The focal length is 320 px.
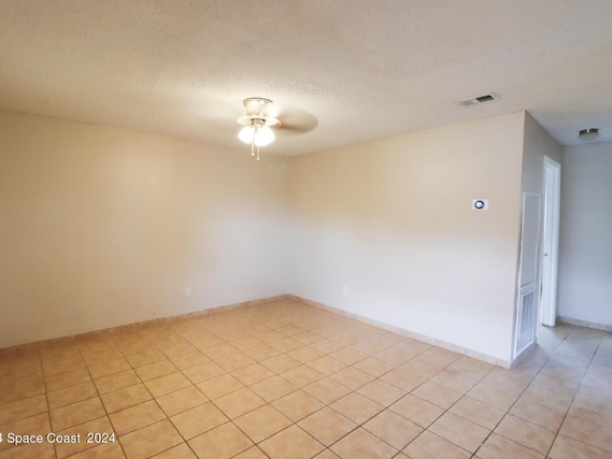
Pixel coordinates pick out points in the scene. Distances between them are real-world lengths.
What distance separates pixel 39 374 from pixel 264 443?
7.12 ft

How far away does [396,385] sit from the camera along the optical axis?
2661 millimetres

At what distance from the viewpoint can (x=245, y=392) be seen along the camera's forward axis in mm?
2512

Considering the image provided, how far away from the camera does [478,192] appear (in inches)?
124

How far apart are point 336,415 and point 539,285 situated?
284 cm

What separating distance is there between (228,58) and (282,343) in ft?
9.19

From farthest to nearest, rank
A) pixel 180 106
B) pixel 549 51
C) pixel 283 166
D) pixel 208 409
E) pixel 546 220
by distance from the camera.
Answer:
1. pixel 283 166
2. pixel 546 220
3. pixel 180 106
4. pixel 208 409
5. pixel 549 51

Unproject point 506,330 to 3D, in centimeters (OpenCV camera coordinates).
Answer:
(189, 96, 298)

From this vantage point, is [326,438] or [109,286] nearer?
[326,438]

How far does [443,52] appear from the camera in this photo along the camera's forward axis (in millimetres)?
1862

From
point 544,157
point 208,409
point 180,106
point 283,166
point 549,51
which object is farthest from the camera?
point 283,166

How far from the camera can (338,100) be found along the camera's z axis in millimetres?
2668

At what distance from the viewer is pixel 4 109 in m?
3.00

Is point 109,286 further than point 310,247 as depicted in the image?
No

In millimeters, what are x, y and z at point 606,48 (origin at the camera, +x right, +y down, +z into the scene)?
(1696, -1021, 1781)

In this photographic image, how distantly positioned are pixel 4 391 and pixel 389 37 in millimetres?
3675

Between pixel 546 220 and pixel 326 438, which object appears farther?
pixel 546 220

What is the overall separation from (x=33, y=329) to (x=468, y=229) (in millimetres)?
4565

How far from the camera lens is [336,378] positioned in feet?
9.05

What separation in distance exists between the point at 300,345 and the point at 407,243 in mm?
1699

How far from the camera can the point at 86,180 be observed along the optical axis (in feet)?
11.4

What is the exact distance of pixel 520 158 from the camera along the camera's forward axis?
288 centimetres

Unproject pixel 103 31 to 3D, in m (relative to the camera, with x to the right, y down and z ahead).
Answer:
(-1.10, -1.08, 1.72)
